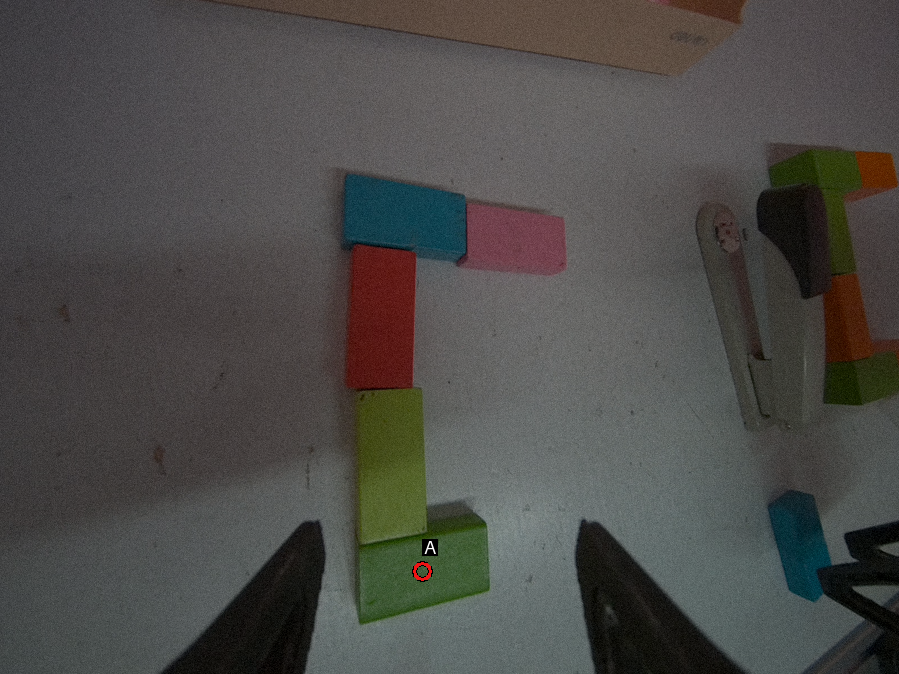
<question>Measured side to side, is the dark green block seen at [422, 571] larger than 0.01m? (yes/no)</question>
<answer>yes</answer>
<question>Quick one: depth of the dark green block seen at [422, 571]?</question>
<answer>The camera is separated from the dark green block seen at [422, 571] by 0.16m.</answer>
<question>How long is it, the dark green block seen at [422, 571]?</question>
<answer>The longest measurement of the dark green block seen at [422, 571] is around 0.06m.</answer>
